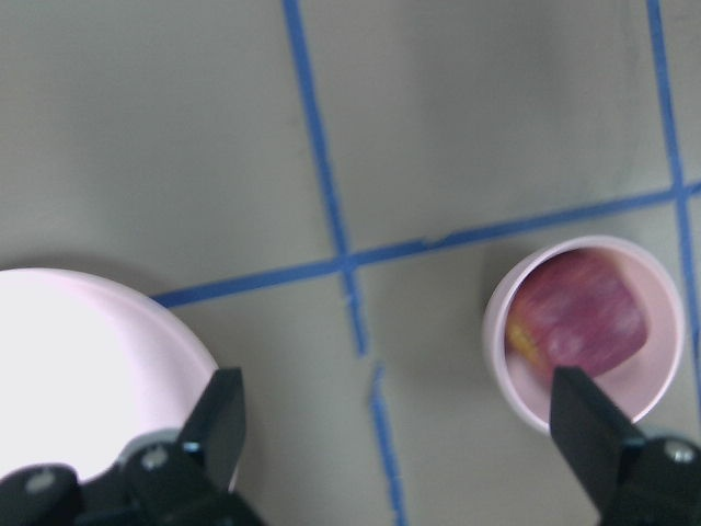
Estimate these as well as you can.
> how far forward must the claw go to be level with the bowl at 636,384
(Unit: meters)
0.148
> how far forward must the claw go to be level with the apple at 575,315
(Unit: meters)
0.123
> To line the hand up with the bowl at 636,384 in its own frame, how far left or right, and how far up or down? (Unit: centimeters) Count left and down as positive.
-15.6, 6.8
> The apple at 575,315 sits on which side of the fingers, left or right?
right
